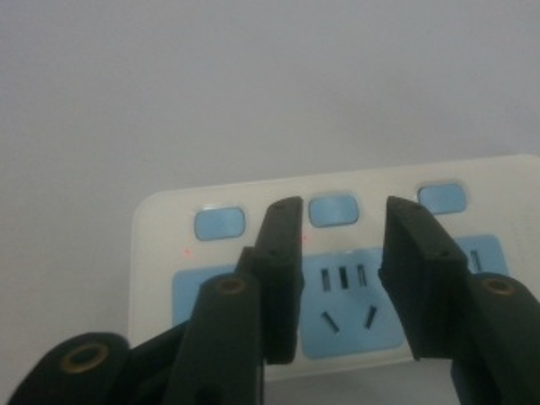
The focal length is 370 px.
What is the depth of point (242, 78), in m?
0.191
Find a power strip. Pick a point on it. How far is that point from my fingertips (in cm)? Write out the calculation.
Where the fingertips would meet: pixel (340, 223), depth ~ 11.2 cm
Power strip: pixel (495, 198), depth ~ 14.1 cm
Ahead = object depth - fingertip depth = 14.1 - 11.2 = 2.9 cm
Right of the fingertips ~ 6.2 cm
Down from the fingertips ~ -0.8 cm
Distance = sqrt(ahead**2 + right**2 + down**2) = sqrt(2.9**2 + 6.2**2 + (-0.8)**2) = 6.9 cm
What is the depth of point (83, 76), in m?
0.189
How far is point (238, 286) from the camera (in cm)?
6.9
